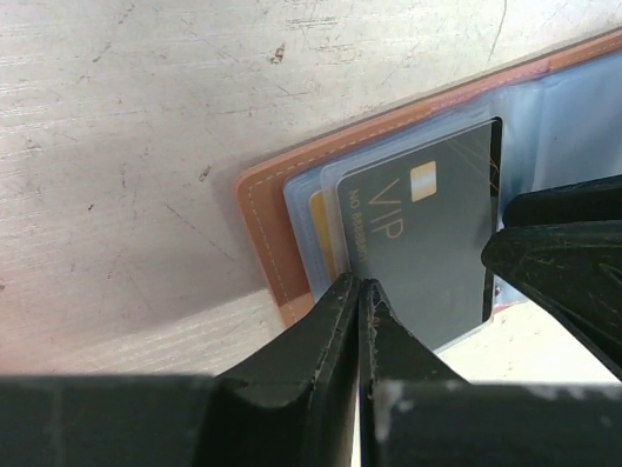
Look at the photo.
For the fingers to line up with the thin credit card at <419, 199>, the hand should shift 2 centimetres right.
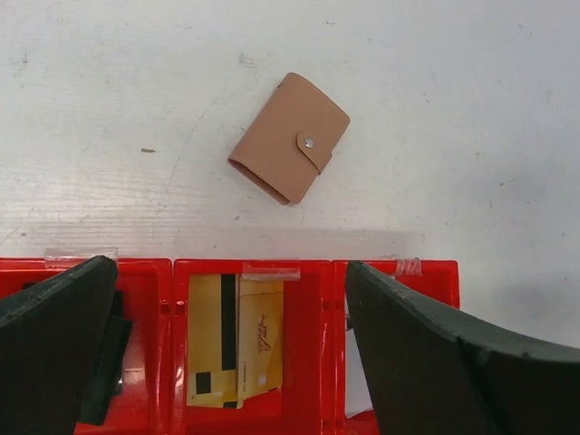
For the fingers to line up with the gold card at <261, 301>, the hand should shift 2 centimetres right.
